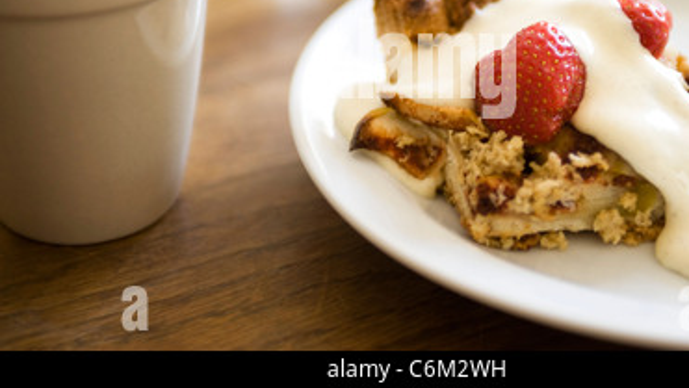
As the crow flies, the vanilla cream sauce at (639, 129) to the red strawberry at (530, 84) is 0.029 m.
Looking through the camera, the red strawberry at (530, 84) is about 0.364 m away.
The vector from the point at (348, 281) to the crumbly cake crust at (511, 166) has a length of 0.049 m.
Seen from the camera, the crumbly cake crust lies at a depth of 0.367 m.
The dessert on plate lies at roughly 0.372 m from the camera.
From where the picture was taken, the point at (6, 195) is about 0.377 m away.
The picture puts the vanilla cream sauce at (639, 129) at a depth of 0.365 m.
